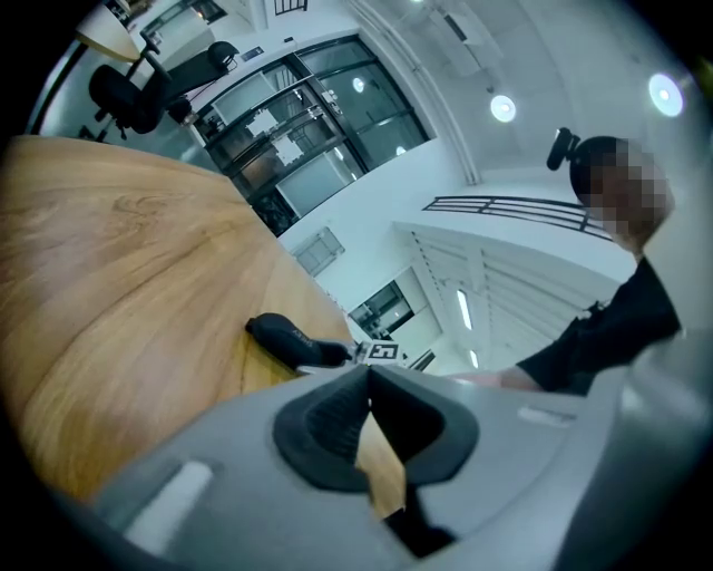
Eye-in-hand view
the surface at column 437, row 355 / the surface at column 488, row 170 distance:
555 cm
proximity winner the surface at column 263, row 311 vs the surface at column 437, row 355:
The surface at column 263, row 311
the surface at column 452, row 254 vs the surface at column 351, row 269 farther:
The surface at column 351, row 269
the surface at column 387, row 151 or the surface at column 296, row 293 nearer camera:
The surface at column 296, row 293
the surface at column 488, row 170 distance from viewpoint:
273 cm
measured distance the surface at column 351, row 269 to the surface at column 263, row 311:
308 cm
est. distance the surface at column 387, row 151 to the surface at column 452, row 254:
259 cm
